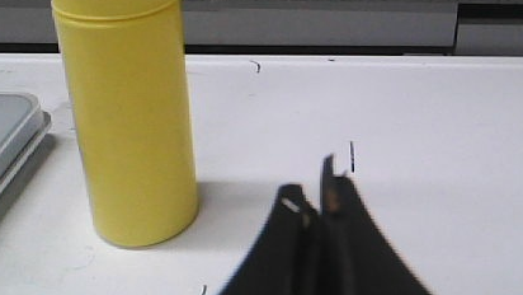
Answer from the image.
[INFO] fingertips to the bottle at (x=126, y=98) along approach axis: 19.5 cm.
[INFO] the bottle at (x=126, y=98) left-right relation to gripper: Left.
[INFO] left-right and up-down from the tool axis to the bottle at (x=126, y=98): 9.7 cm left and 6.1 cm down.
